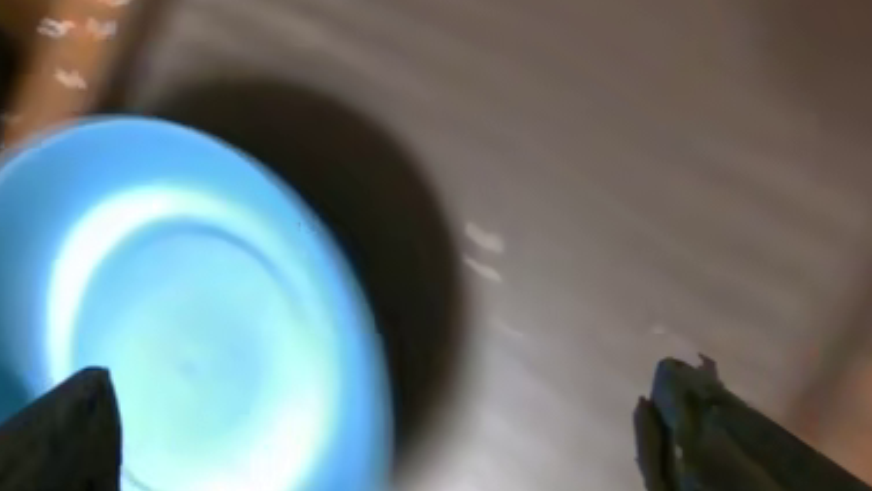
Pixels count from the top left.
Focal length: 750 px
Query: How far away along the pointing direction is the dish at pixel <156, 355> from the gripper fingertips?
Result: 7.3 in.
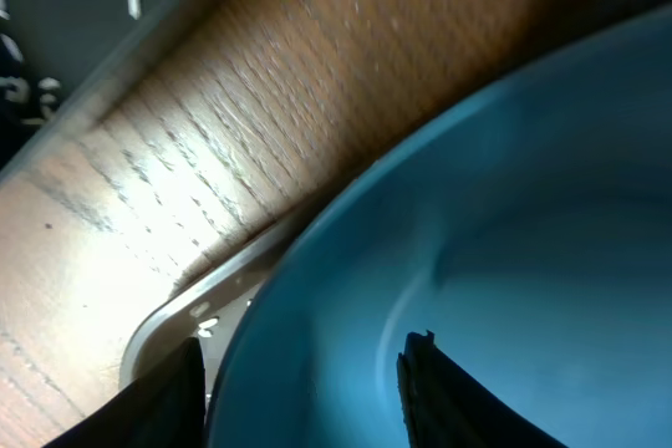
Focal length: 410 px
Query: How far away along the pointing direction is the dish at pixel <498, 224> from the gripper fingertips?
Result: 1.2 in.
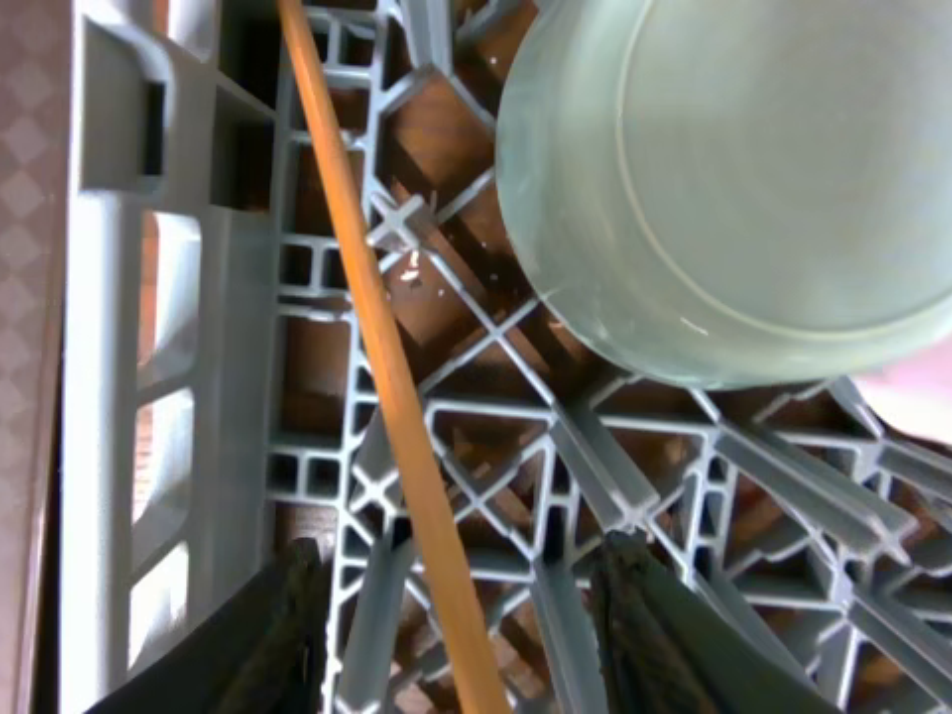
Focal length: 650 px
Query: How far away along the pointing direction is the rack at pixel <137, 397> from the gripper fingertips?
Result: 1.7 in.
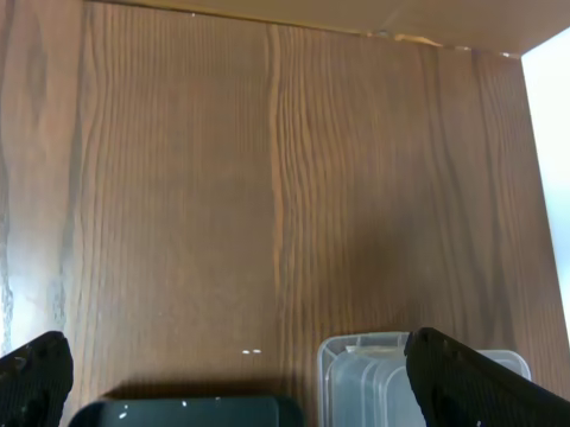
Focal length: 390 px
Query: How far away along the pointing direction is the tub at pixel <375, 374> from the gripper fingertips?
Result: 5.2 in.
